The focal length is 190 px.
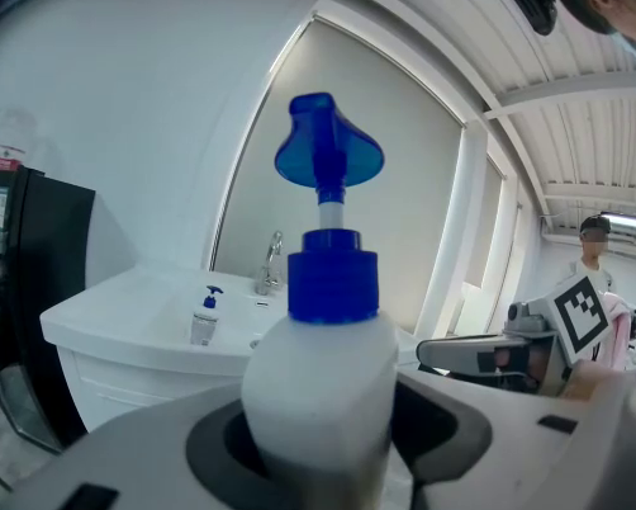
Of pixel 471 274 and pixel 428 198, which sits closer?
pixel 428 198

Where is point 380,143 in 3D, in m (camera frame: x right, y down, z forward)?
(0.391, -0.733, 1.132)

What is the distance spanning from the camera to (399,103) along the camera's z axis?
45.32 inches

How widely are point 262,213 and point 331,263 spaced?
91.8 cm

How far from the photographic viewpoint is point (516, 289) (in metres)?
1.98

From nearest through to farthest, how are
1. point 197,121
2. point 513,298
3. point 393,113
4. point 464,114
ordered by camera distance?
point 197,121, point 393,113, point 464,114, point 513,298

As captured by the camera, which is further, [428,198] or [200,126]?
[428,198]

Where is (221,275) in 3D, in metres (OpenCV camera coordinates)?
(-0.398, 0.079, 0.748)

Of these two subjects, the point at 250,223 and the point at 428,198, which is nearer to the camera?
the point at 250,223

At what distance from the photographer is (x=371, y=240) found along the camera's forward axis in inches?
46.35

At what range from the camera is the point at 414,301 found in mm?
1396

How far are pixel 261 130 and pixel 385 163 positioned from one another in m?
0.77

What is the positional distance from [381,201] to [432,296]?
0.90m

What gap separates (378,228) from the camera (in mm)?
1185

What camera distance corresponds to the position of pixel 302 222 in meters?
0.99

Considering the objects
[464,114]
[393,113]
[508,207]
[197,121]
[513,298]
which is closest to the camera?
[197,121]

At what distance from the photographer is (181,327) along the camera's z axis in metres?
0.41

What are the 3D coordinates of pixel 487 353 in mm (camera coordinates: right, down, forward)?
(154, 88, 122)

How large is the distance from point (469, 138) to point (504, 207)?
106.1 centimetres

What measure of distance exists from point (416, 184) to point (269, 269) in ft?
3.93

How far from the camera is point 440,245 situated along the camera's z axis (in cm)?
142.9

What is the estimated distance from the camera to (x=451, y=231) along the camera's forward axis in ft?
4.48

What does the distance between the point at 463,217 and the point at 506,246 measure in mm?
1067
